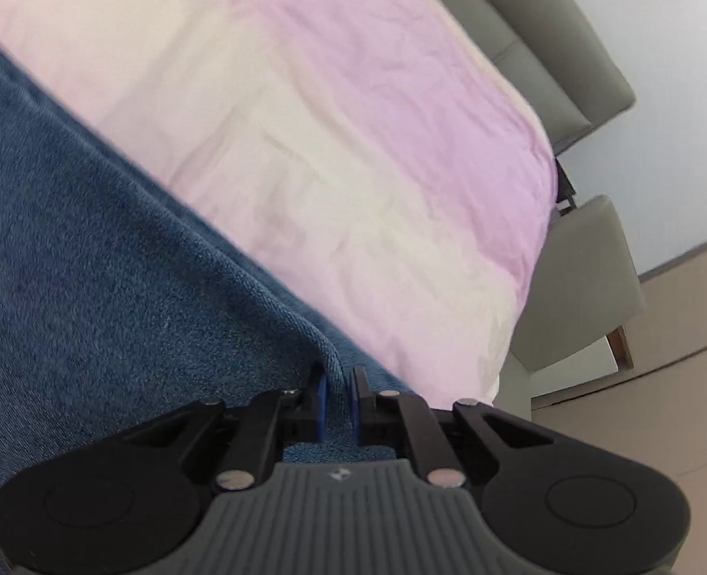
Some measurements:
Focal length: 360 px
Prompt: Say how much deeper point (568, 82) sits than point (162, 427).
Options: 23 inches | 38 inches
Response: 23 inches

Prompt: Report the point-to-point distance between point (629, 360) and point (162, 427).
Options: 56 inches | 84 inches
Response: 56 inches

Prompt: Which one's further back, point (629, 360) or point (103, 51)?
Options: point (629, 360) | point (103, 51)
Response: point (629, 360)

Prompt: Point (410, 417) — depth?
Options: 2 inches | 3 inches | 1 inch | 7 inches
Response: 3 inches

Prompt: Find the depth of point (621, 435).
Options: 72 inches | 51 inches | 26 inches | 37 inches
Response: 37 inches

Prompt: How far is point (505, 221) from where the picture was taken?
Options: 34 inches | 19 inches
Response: 19 inches

